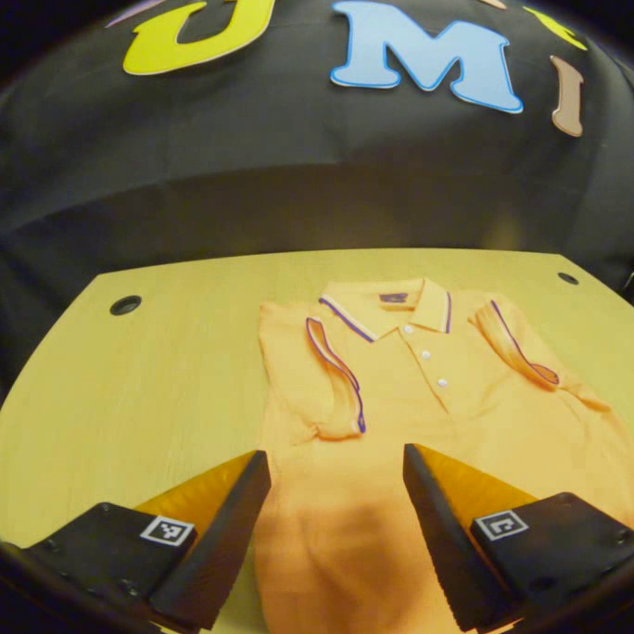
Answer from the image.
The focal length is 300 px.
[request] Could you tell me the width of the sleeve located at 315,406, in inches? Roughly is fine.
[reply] Approximately 3 inches
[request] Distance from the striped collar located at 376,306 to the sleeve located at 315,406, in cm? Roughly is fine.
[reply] Approximately 19 centimetres
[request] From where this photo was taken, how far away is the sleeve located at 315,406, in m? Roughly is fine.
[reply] Approximately 0.25 metres
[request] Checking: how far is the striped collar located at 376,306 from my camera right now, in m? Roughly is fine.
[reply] Approximately 0.38 metres
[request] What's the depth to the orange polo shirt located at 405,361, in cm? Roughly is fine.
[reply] Approximately 31 centimetres
